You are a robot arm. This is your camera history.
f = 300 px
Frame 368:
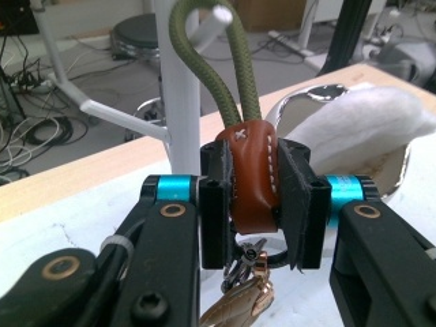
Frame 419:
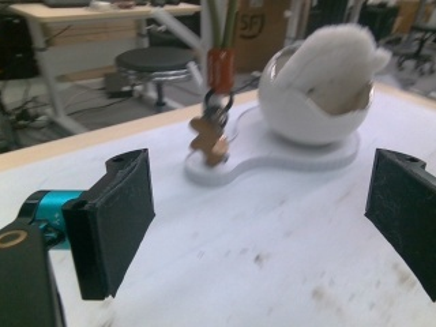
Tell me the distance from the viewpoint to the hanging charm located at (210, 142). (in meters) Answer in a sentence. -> From the viewpoint of this photo, the hanging charm located at (210, 142) is 0.307 metres away.
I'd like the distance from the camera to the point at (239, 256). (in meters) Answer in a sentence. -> The camera's distance to the point at (239, 256) comes out to 0.241 metres.
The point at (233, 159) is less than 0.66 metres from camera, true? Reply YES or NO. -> YES.
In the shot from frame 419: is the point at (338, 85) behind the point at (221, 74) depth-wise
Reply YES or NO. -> YES.
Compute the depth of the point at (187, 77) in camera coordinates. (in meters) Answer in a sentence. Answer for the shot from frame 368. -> The camera is separated from the point at (187, 77) by 0.157 metres.
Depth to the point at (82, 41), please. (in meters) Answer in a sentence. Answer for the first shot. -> Seen from the camera, the point at (82, 41) lies at a depth of 2.211 metres.
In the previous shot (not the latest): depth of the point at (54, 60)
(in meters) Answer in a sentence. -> Looking through the camera, the point at (54, 60) is about 1.542 metres away.
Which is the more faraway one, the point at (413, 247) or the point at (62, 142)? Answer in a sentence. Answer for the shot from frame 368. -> As for the point at (413, 247) and the point at (62, 142), the farther away is the point at (62, 142).
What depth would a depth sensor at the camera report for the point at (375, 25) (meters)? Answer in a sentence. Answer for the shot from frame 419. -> The distance between the lens and the point at (375, 25) is 3.560 metres.
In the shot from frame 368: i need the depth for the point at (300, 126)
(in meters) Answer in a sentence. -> Looking through the camera, the point at (300, 126) is about 0.219 metres away.
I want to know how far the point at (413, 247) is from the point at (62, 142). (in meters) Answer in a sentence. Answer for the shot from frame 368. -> The segment joining the point at (413, 247) and the point at (62, 142) has a length of 1.534 metres.
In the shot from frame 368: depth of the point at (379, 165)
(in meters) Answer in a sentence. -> The range from the camera to the point at (379, 165) is 0.271 metres.
